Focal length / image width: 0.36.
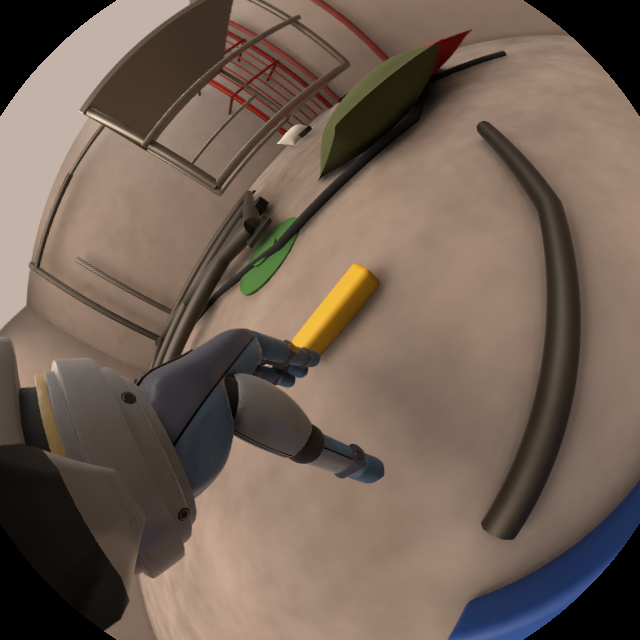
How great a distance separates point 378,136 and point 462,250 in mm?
353

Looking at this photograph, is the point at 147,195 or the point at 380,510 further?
the point at 147,195

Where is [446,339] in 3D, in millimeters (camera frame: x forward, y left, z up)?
(151, -93, -14)

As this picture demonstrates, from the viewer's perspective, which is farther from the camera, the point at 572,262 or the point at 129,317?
the point at 129,317

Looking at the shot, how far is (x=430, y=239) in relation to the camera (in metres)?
0.198

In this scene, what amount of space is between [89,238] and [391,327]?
11.362 feet

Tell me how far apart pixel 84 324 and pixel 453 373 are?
402.2cm

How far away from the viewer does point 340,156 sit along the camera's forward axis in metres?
0.384

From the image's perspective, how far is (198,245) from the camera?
8.008 ft

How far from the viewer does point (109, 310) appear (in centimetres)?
203.3

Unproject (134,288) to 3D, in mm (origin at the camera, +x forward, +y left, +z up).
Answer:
(2281, 2426, 412)

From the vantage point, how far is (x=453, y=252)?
0.173 m

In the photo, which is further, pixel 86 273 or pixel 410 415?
pixel 86 273

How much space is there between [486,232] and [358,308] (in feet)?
0.473

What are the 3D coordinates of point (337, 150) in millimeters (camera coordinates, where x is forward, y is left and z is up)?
(354, -34, 325)

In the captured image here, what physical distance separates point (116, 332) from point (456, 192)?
380.3 centimetres

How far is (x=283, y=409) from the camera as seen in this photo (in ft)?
0.256

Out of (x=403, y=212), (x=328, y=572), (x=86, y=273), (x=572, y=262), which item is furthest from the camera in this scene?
(x=86, y=273)

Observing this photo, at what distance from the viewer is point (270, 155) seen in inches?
87.99

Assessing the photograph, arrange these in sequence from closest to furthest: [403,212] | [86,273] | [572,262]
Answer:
[572,262] → [403,212] → [86,273]

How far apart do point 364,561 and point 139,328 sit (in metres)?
3.219

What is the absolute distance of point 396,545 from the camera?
97mm

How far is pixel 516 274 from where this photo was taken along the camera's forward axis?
123 millimetres
